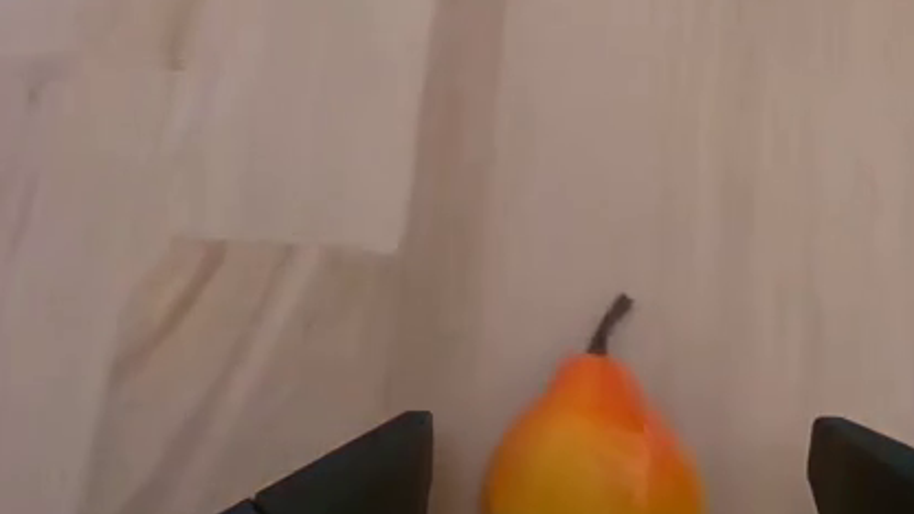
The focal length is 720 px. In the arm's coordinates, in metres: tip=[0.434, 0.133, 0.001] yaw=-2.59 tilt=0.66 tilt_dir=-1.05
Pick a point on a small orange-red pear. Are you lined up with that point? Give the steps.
Small orange-red pear: at (594, 482)
Spot straight below the gripper: (636, 440)
Gap right in the image ~ -0.007 m
Gap up in the image ~ -0.007 m
Image right, in the arm's axes = (cos(yaw), sin(yaw)) = (cos(-2.59), sin(-2.59)) = (-0.852, -0.524)
Image up, in the arm's axes = (-sin(yaw), cos(yaw)) = (0.524, -0.852)
Move = gap right * image right + gap up * image up = -0.007 * (-0.852, -0.524) + (-0.007) * (0.524, -0.852) = (0.002, 0.010) m
New position = tip + move = (0.434, 0.133) + (0.002, 0.010) = (0.436, 0.143) m
Length of the move = sqrt(0.002**2 + 0.010**2) = 0.010 m
Lined up (within 0.02 m)? 0.010 < 0.02, so yes
